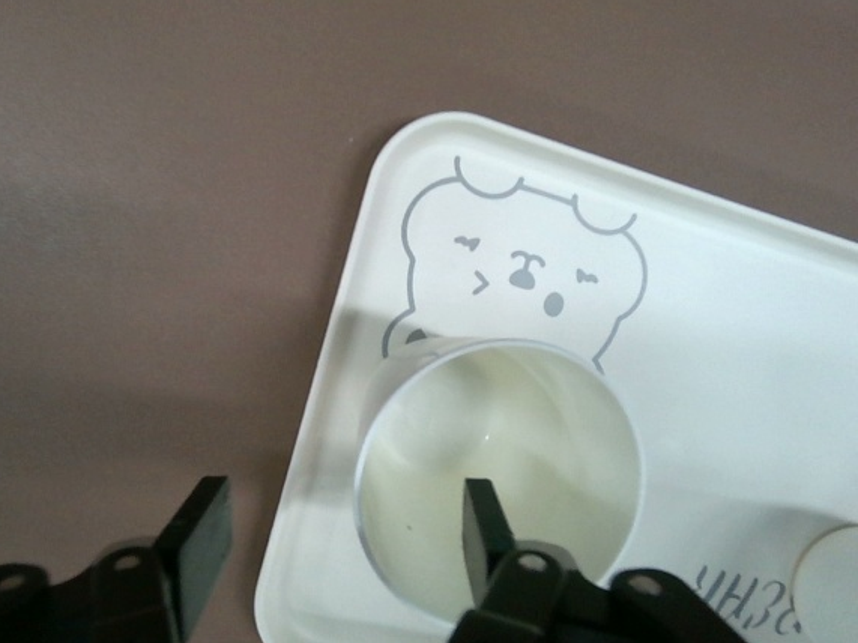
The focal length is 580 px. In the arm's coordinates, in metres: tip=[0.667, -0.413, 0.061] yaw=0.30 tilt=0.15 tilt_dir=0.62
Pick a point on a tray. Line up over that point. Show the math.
Tray: at (712, 305)
Where the gripper would land: (334, 463)
Offset right in the image ≈ 0.158 m
Offset up in the image ≈ 0.056 m
Image right, in the arm's axes = (cos(yaw), sin(yaw)) = (cos(0.30), sin(0.30)) = (0.955, 0.296)
Image up, in the arm's axes = (-sin(yaw), cos(yaw)) = (-0.296, 0.955)
Move = offset right * image right + offset up * image up = 0.158 * (0.955, 0.296) + 0.056 * (-0.296, 0.955) = (0.134, 0.100) m
Goal = tip + move = (0.667, -0.413) + (0.134, 0.100) = (0.801, -0.313) m
Length of the move = sqrt(0.134^2 + 0.100^2) = 0.167 m
Lined up before moving (within 0.02 m)? 0.167 >= 0.02, so no
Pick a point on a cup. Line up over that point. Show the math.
Cup: at (519, 413)
Where the gripper would land: (334, 463)
Offset right in the image ≈ 0.068 m
Offset up in the image ≈ 0.018 m
Image right, in the arm's axes = (cos(yaw), sin(yaw)) = (cos(0.30), sin(0.30)) = (0.955, 0.296)
Image up, in the arm's axes = (-sin(yaw), cos(yaw)) = (-0.296, 0.955)
Move = offset right * image right + offset up * image up = 0.068 * (0.955, 0.296) + 0.018 * (-0.296, 0.955) = (0.060, 0.037) m
Goal = tip + move = (0.667, -0.413) + (0.060, 0.037) = (0.727, -0.376) m
Length of the move = sqrt(0.060^2 + 0.037^2) = 0.070 m
Lined up before moving (within 0.02 m)? 0.070 >= 0.02, so no
